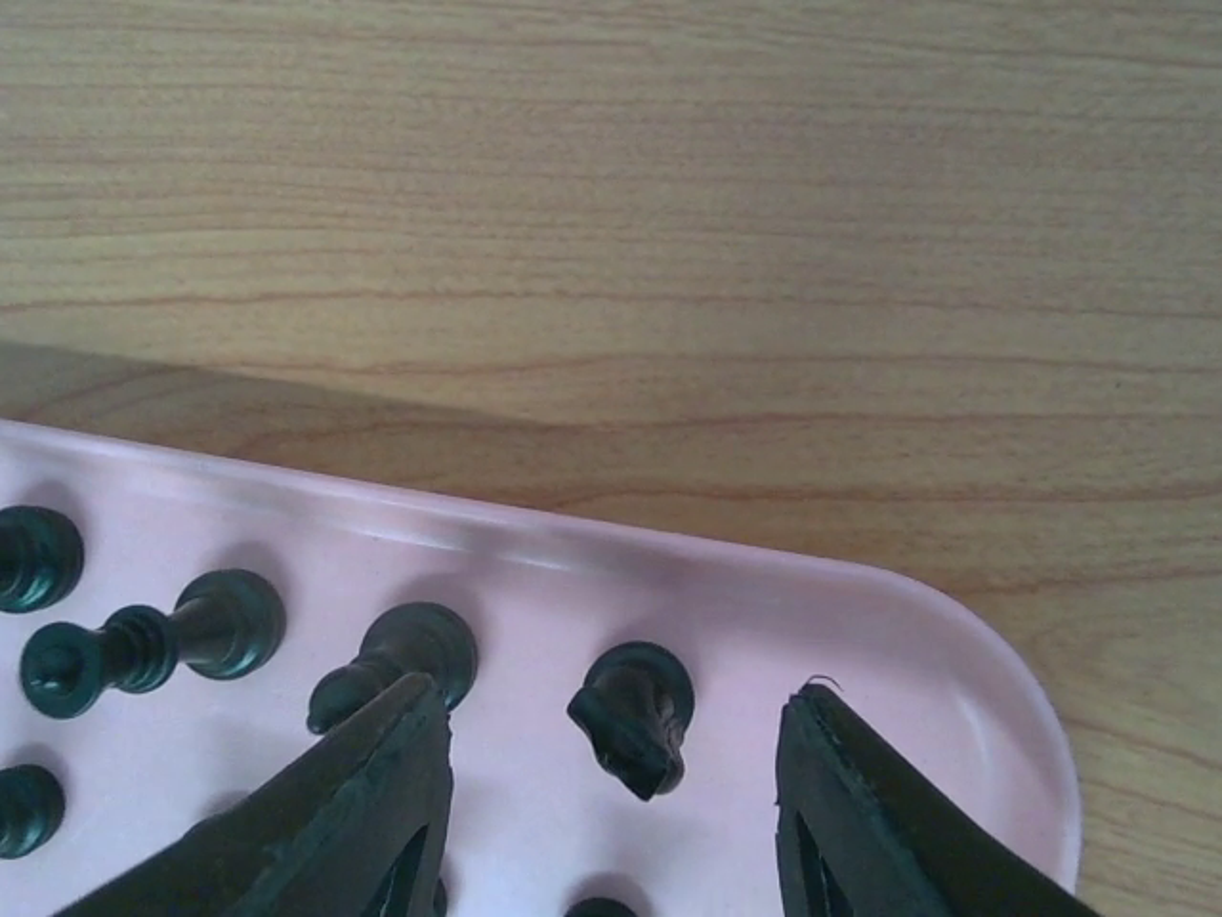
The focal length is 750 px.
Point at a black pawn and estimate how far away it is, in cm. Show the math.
Pixel: (222, 629)
Edges: (22, 675), (283, 610)
Apparent size = sqrt((283 - 22)**2 + (675 - 610)**2) = 269 px
Physical size ~ 3.9 cm
Distance from the camera = focal length * physical size / apparent size = 750 * 3.9 / 269 = 10.9 cm
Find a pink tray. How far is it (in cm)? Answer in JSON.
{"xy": [548, 591], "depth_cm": 12.5}
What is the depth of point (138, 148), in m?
0.14
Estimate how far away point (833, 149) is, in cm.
12.5
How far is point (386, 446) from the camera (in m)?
0.13
